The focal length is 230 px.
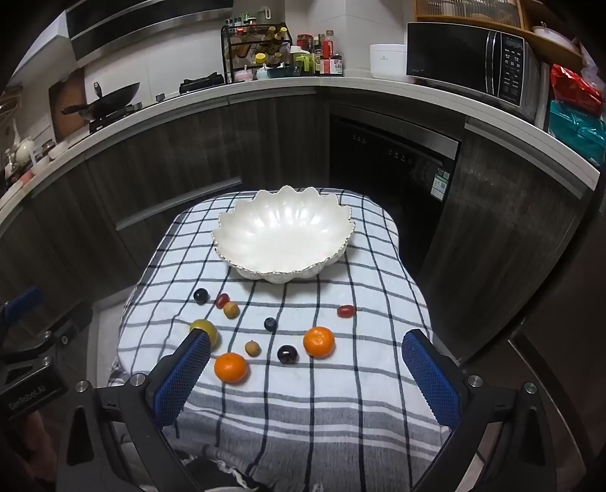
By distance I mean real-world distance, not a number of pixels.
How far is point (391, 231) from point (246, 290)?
1.133ft

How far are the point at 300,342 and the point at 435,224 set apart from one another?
50.9 cm

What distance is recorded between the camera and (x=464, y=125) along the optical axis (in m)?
0.374

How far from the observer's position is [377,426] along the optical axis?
0.221m

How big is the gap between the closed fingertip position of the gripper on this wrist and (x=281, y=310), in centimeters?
25.9

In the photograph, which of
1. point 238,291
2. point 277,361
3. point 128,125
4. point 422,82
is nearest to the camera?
point 277,361

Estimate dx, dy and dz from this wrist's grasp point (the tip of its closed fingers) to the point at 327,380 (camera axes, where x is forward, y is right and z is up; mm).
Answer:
(157, 28, -126)

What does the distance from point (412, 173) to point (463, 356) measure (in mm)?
617

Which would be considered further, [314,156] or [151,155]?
[314,156]

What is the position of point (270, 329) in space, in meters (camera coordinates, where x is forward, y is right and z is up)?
(0.348, -0.055, -0.106)

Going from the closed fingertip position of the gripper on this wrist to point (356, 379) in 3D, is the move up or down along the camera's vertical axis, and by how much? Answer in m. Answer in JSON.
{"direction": "down", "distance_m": 0.122}

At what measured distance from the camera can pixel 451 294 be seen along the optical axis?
1.998 feet

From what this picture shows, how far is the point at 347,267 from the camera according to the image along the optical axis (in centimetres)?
44.1

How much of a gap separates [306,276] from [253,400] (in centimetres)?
21.1

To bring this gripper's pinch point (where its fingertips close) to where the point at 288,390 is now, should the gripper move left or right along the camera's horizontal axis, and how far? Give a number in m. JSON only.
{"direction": "left", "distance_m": 0.026}

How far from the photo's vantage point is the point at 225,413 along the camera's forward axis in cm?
26.0

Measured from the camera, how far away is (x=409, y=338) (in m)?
0.101

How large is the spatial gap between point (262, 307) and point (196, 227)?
0.320 meters

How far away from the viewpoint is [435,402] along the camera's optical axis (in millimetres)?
68

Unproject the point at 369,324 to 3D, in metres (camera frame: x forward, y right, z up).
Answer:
(0.347, 0.099, -0.099)

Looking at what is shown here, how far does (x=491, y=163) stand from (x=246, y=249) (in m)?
0.578

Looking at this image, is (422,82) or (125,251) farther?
(125,251)

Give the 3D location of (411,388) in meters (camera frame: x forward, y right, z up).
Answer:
(0.256, 0.141, -0.171)

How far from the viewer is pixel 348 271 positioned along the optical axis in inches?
17.01

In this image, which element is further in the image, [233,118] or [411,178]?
[233,118]

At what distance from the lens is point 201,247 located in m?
0.500

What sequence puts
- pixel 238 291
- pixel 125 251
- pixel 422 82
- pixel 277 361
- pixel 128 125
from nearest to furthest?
1. pixel 277 361
2. pixel 238 291
3. pixel 128 125
4. pixel 422 82
5. pixel 125 251
